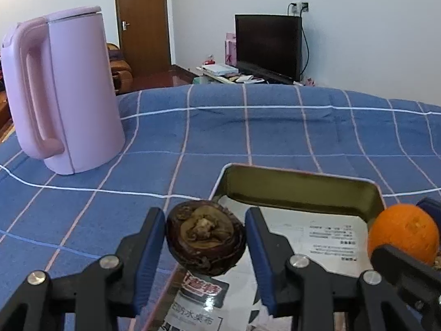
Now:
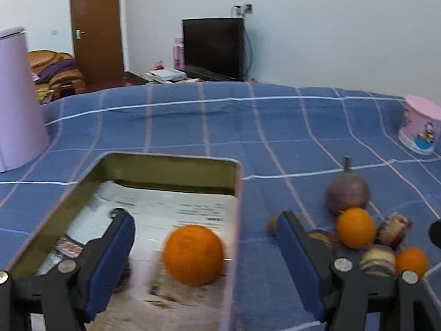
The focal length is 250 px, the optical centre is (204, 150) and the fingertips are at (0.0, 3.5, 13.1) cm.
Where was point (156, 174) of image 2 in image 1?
[281, 190]
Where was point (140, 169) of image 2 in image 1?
[262, 183]
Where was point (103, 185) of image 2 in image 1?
[219, 201]
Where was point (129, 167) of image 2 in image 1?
[250, 181]
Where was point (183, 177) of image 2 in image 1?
[312, 195]
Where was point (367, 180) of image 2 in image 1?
out of view
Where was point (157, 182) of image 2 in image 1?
[279, 199]
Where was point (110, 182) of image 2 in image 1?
[225, 197]
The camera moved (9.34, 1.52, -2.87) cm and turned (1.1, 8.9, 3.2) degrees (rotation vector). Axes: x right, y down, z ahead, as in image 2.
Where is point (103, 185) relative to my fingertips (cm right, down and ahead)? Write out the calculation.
Match in image 1: (219, 201)
Lens distortion: too large to triangulate
Depth by eye ≈ 26.2 cm
Right of the camera ≈ -11.3 cm
Down from the camera ≈ 3.9 cm
Offset = (right, down, depth) - fingertips = (-11.3, 3.9, 26.2) - (0.0, 3.5, 13.1) = (-11.3, 0.4, 13.1) cm
Between the fingers? no
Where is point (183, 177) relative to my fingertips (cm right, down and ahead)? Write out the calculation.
Match in image 1: (312, 195)
Lens distortion: too large to triangulate
Depth by eye ≈ 26.2 cm
Right of the camera = (x - centre x) · depth / focal length = (183 - 204) · 26.2 / 250 = -2.2 cm
Down from the camera = (y - centre y) · depth / focal length = (177 - 150) · 26.2 / 250 = 2.8 cm
Offset = (right, down, depth) - fingertips = (-2.2, 2.8, 26.2) - (0.0, 3.5, 13.1) = (-2.2, -0.7, 13.1) cm
Between the fingers? no
